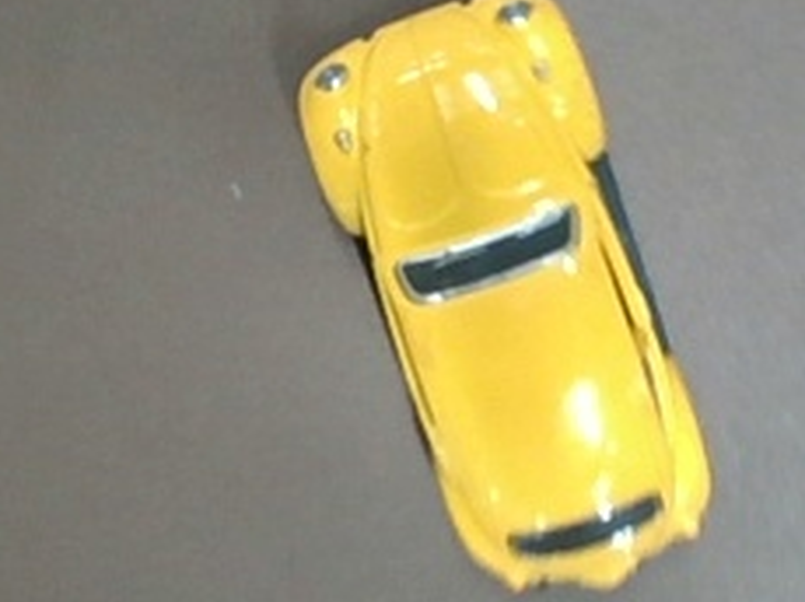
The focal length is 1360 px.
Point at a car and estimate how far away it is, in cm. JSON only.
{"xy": [453, 127], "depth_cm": 20.7}
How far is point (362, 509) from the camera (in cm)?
25.7
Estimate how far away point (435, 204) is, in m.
0.206
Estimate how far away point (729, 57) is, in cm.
23.2
